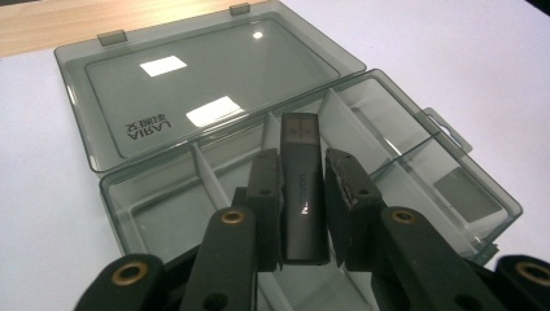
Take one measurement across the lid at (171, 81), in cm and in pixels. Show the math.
Real size ≈ 22.7 cm
Edges: (74, 112), (322, 35)
Size in the image = √((322 − 74)² + (112 − 35)²) = 260 px
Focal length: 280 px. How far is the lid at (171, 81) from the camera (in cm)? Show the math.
Distance = focal length × real size ÷ size in the image = 280 × 22.7 ÷ 260 = 24.4 cm
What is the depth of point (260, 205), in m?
0.075
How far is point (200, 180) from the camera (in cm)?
18.4
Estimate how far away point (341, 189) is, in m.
0.081
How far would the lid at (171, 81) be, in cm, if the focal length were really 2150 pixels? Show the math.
Distance = focal length × real size ÷ size in the image = 2150 × 22.7 ÷ 260 = 187.7 cm
